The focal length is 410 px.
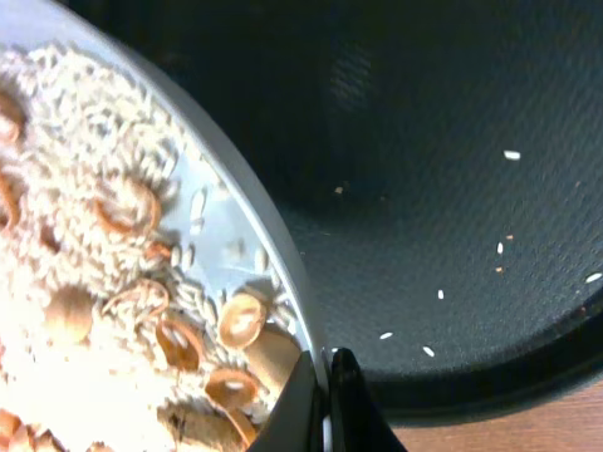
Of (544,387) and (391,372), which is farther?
(391,372)

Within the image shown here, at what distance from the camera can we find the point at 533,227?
175 mm

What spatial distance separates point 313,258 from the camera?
0.713ft

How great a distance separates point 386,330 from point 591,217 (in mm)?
108

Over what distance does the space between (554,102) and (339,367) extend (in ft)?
0.500

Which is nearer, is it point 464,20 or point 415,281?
point 464,20

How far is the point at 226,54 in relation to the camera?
0.219 meters

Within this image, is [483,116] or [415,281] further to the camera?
[415,281]

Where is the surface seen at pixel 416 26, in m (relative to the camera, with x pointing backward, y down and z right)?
(-0.181, -0.090, 0.052)

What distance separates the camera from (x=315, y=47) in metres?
0.200

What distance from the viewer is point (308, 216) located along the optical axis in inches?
8.47

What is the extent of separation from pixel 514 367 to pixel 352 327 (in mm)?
81

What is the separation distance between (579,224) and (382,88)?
10.7cm

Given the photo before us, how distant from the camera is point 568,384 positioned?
6.98 inches

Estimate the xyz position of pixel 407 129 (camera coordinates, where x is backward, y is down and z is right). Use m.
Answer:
(-0.189, -0.045, 0.050)

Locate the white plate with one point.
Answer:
(234, 241)

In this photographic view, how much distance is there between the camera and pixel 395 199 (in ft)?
0.644

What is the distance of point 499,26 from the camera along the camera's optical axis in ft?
0.549
